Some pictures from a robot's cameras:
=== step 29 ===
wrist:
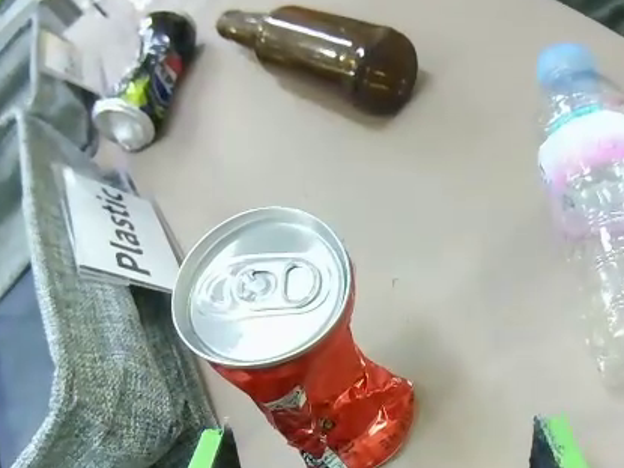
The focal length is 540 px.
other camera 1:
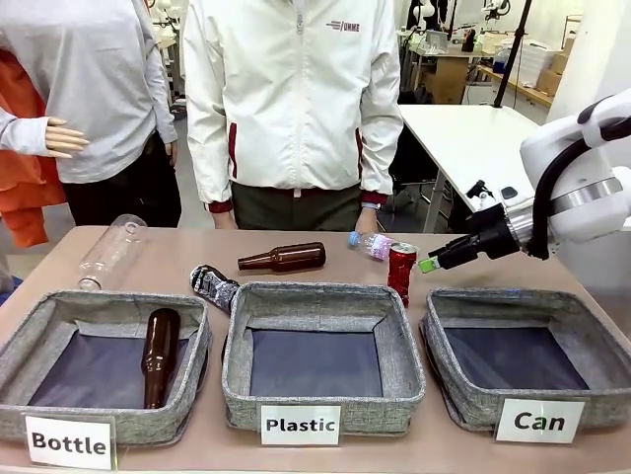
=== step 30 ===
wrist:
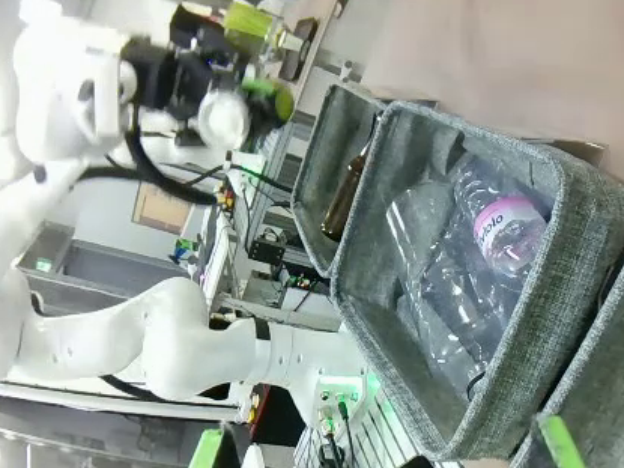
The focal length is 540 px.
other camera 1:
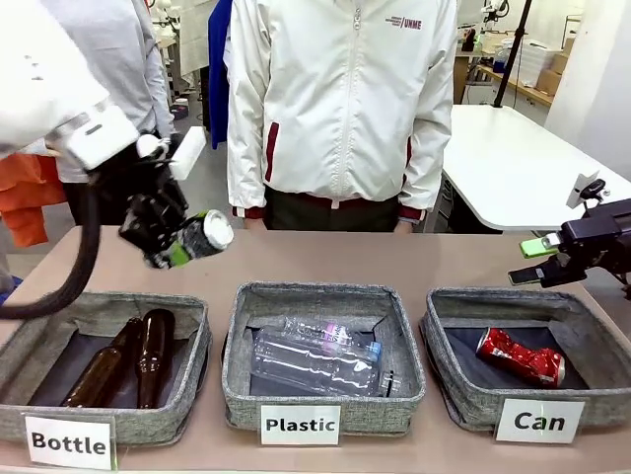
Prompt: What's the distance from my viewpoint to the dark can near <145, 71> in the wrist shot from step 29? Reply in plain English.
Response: That's 17.2 inches.

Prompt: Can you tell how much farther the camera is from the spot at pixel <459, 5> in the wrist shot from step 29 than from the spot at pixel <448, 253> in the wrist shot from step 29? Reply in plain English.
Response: 3.9 inches behind.

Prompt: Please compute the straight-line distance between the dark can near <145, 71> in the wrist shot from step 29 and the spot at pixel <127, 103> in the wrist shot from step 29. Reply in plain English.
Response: Just about 1.6 inches.

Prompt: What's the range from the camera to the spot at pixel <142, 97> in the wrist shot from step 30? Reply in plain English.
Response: 21.9 inches.

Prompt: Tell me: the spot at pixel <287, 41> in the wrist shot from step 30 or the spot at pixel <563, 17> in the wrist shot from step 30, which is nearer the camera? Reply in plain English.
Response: It looks like the spot at pixel <563, 17> in the wrist shot from step 30 is nearer.

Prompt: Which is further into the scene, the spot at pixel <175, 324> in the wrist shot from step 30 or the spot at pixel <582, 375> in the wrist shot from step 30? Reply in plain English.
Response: The spot at pixel <175, 324> in the wrist shot from step 30, I'd say.

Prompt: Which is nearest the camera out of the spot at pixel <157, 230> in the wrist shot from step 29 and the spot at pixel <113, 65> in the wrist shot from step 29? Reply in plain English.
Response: Going with the spot at pixel <157, 230> in the wrist shot from step 29.

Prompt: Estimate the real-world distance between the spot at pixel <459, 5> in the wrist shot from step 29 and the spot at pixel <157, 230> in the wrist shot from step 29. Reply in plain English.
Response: 10.4 inches or so.

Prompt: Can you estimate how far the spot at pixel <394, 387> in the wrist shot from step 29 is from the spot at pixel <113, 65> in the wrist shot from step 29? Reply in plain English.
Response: About 20.8 inches.

